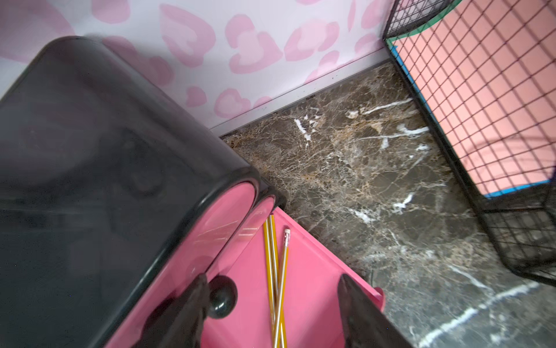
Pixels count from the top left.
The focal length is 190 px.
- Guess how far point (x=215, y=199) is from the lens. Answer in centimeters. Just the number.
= 9.7
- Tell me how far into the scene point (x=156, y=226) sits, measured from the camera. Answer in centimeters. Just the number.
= 9.5
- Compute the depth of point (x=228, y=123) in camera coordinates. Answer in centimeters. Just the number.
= 32.3
